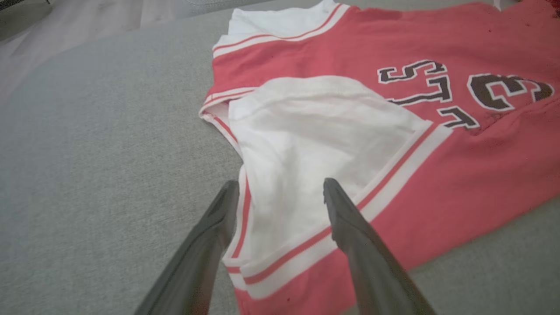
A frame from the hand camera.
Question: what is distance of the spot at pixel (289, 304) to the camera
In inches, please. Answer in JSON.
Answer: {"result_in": 4.2}

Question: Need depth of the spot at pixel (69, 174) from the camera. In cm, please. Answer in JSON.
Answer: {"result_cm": 15.9}

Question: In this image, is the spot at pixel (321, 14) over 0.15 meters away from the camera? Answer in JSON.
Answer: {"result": true}

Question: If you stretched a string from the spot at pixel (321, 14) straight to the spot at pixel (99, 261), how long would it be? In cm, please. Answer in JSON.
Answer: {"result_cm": 31.7}

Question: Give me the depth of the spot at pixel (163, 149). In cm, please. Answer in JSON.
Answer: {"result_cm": 16.5}

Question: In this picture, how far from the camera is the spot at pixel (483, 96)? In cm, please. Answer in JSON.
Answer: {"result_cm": 17.5}

